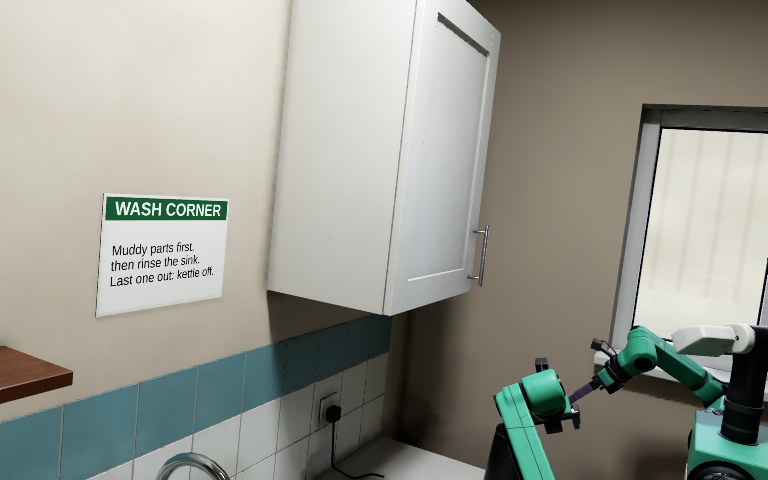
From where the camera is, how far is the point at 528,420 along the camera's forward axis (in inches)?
41.09

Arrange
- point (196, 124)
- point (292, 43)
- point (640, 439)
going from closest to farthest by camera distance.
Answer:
1. point (196, 124)
2. point (292, 43)
3. point (640, 439)

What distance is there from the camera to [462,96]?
146.8 cm

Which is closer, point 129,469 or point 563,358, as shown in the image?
point 129,469

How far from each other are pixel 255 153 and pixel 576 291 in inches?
44.44

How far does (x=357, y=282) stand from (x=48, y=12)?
737 mm

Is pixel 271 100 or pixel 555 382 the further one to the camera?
pixel 271 100

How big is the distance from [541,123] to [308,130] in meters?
0.915

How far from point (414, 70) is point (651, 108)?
1013 millimetres

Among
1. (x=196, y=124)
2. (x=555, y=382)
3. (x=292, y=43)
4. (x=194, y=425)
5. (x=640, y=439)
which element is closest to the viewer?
(x=555, y=382)

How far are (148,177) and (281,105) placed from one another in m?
0.404

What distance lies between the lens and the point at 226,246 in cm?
127.1

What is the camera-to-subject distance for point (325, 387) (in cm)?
171.0

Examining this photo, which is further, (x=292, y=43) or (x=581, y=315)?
(x=581, y=315)

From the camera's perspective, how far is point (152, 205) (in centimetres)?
108.2

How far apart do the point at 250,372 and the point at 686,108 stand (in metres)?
1.470

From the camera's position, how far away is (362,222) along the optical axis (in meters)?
1.281

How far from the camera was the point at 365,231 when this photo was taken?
4.195 feet

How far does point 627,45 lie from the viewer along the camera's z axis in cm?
181.1

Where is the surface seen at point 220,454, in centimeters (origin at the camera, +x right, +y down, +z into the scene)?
(-36.8, 48.2, 134.4)

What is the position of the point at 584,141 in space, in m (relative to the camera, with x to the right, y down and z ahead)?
(0.630, -0.309, 1.877)

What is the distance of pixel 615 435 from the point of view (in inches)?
73.25

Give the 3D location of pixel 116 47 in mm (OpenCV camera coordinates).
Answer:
(-437, -315, 977)
